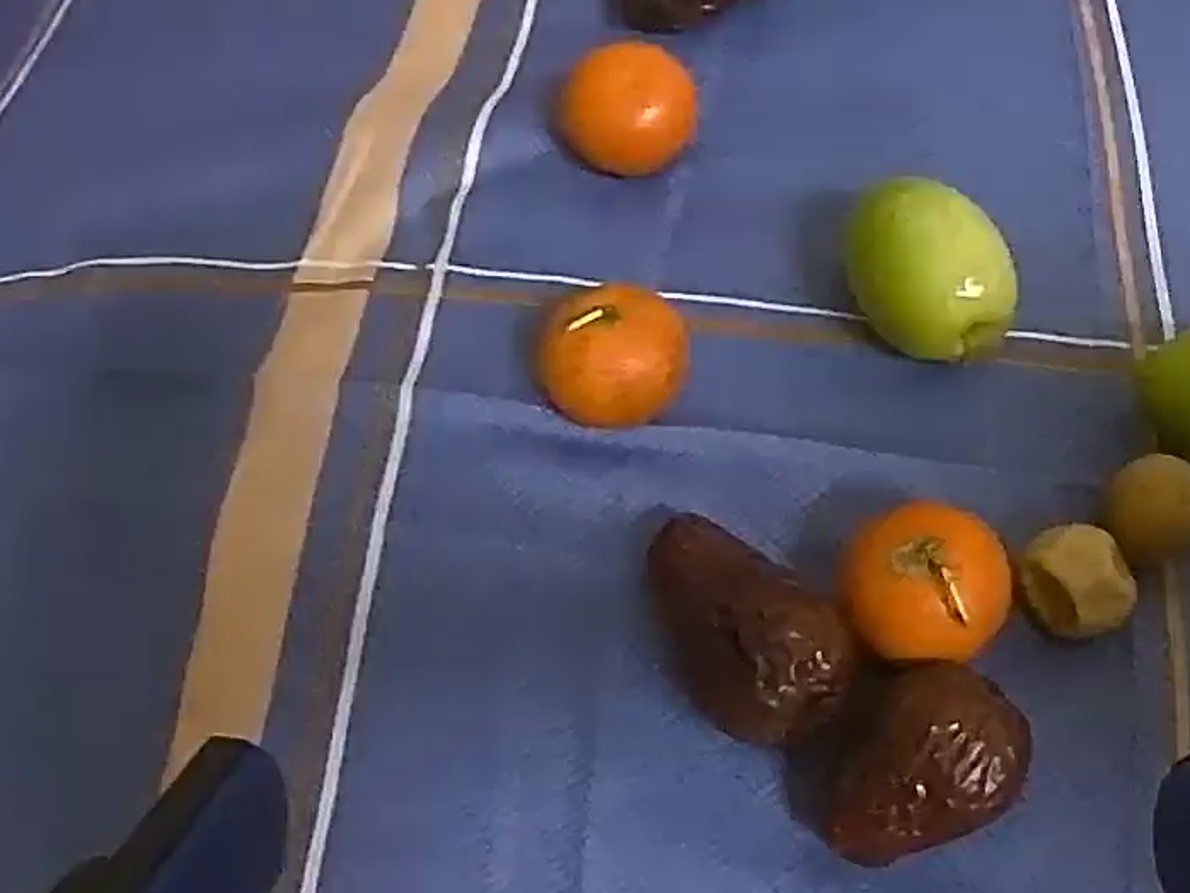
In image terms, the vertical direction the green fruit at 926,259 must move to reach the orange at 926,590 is down.
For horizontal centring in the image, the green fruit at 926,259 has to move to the left.
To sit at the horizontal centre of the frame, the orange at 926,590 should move left.
